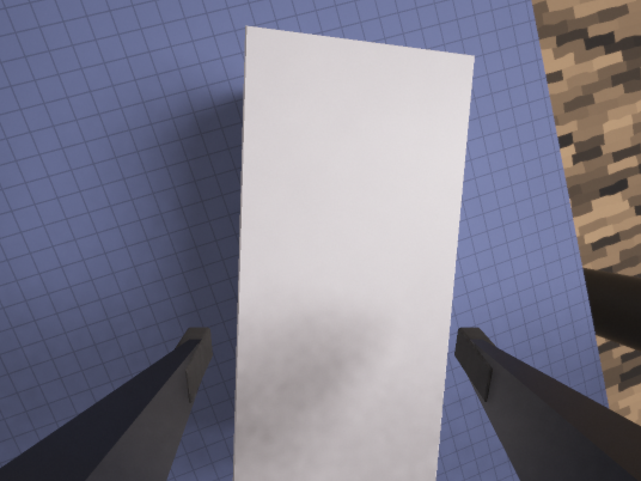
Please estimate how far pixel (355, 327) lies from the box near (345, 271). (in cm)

~3.1 centimetres.

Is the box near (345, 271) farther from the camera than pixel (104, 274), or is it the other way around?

Pixel (104, 274).

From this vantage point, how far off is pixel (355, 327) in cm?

~19.0 centimetres.

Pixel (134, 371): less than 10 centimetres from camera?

No.

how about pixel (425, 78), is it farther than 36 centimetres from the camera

No.

